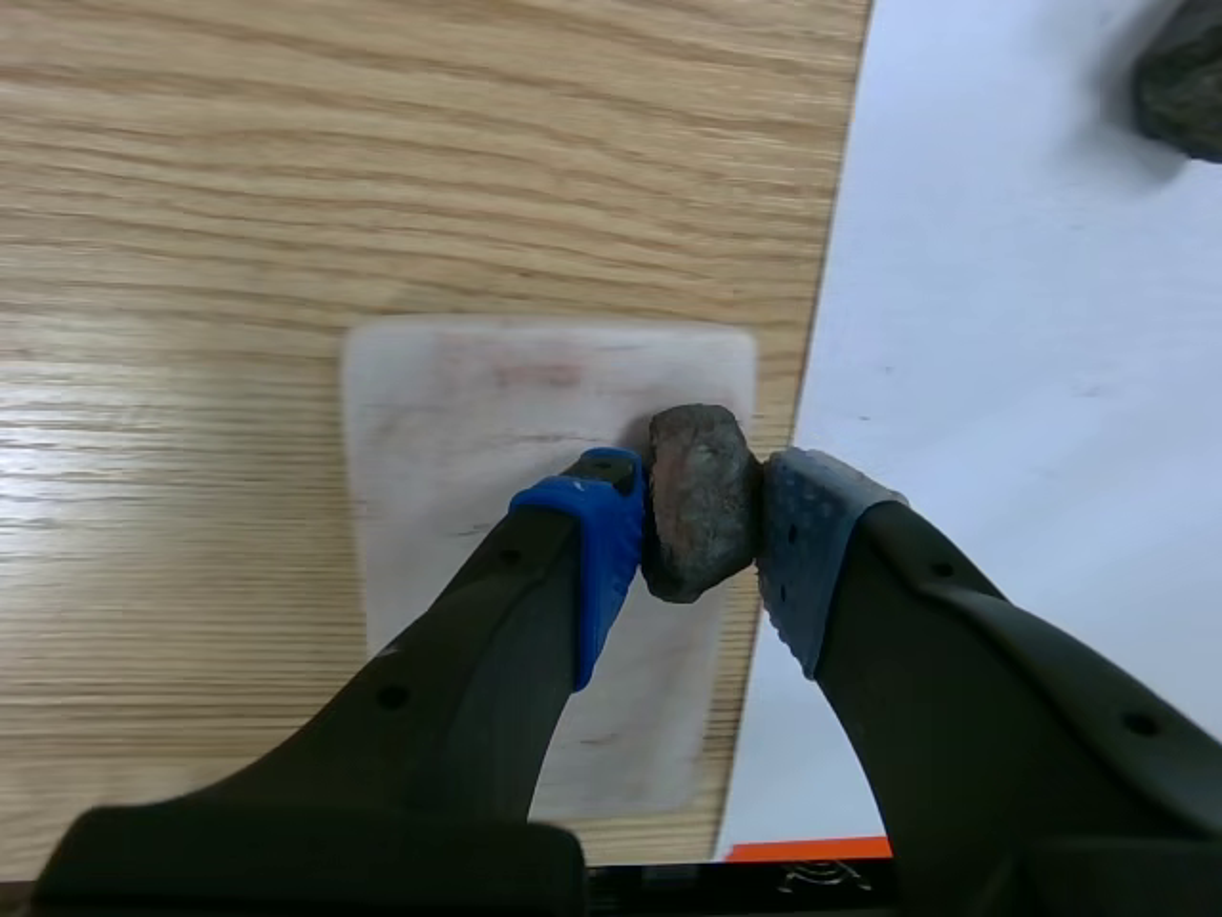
Prompt: Jaw opening for the dark grey-brown mineral in centimeters? Roughly is fine. Just the number.
Response: 2

Prompt: What's the depth to the dark grey-brown mineral in centimeters? Roughly is fine. Just the number.
Response: 13

Prompt: How long would a straight line from the dark grey-brown mineral seen at (701, 503) to the white paper seen at (1012, 381) be in centimeters? Roughly is fine. Just the number.
Response: 6

Prompt: please estimate depth for the white streak plate
Use centimeters. Roughly is fine. Just the number.
Response: 12

